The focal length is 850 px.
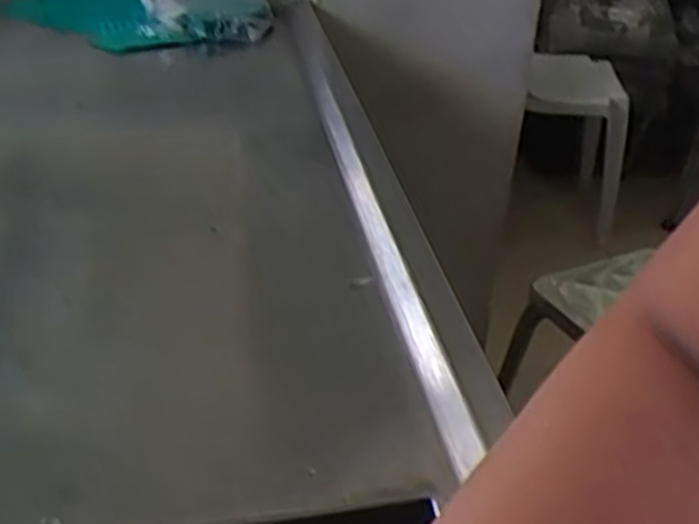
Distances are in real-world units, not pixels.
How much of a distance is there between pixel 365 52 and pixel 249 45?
0.219 m

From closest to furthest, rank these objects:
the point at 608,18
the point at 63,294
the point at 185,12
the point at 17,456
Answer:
the point at 17,456, the point at 63,294, the point at 185,12, the point at 608,18

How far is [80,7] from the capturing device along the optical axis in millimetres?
937

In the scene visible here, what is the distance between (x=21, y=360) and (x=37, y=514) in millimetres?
110

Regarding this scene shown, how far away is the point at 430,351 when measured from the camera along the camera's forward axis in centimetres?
46.3

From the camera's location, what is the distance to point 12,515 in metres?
0.367

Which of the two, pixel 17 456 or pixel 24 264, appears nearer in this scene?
pixel 17 456

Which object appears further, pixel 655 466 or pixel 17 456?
pixel 17 456

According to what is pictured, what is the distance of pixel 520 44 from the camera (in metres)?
1.169

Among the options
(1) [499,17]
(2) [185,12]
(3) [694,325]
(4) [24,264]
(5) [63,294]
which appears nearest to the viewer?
(3) [694,325]

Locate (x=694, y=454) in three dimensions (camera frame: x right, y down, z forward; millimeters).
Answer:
(106, 59, 262)

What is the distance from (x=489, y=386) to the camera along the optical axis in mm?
437

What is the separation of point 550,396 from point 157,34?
718mm

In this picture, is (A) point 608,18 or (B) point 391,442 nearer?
(B) point 391,442

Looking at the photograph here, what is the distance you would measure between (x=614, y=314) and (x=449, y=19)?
2.812ft

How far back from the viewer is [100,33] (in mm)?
940

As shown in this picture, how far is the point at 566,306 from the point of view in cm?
130.6

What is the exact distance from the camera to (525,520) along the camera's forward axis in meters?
0.268

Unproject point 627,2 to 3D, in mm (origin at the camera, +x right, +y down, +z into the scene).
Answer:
(848, -791, 2571)

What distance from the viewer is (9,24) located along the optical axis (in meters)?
0.880

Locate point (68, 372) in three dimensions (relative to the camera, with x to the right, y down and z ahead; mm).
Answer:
(-149, 59, 449)

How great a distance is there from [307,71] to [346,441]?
0.513 meters

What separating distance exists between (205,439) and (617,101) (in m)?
1.988
